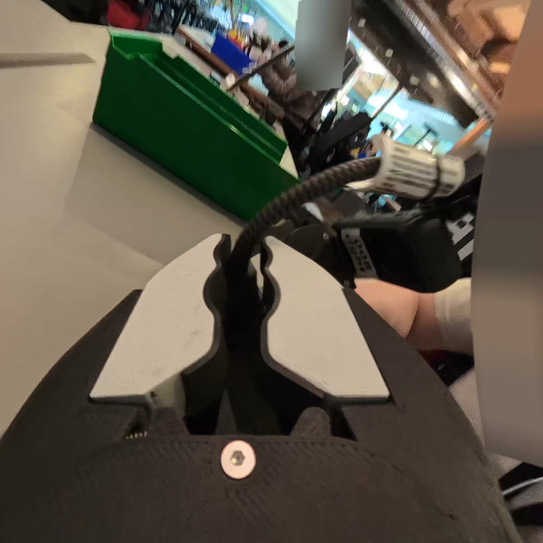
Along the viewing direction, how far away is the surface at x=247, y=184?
roughly 39.9 centimetres
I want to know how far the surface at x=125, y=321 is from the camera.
roughly 8.0 centimetres
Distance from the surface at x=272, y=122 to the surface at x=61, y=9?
roughly 100.2 centimetres
